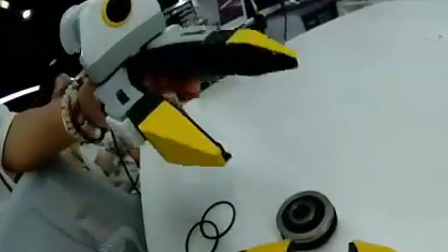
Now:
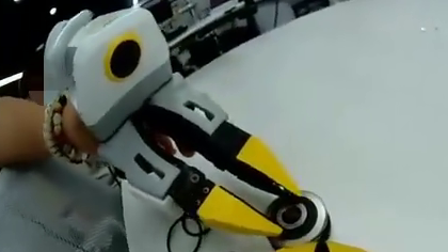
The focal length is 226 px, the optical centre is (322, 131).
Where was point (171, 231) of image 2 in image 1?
[189, 234]
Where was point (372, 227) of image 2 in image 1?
[378, 225]
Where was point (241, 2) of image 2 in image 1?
[250, 18]
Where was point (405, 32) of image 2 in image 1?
[410, 39]
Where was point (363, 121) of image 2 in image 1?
[369, 127]
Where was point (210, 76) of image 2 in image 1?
[224, 90]
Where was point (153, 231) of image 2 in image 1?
[172, 234]
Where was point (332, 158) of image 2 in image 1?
[340, 162]
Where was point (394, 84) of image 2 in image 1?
[399, 91]
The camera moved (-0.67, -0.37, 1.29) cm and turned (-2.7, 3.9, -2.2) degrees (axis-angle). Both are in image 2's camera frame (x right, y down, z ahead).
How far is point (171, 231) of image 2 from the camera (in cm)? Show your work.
Match in image 1: (189, 234)
Lens distortion: too large to triangulate
Depth ≈ 15.8 cm
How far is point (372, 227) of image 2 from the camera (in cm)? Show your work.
Match in image 1: (378, 225)
Lens distortion: too large to triangulate
Depth ≈ 13.3 cm
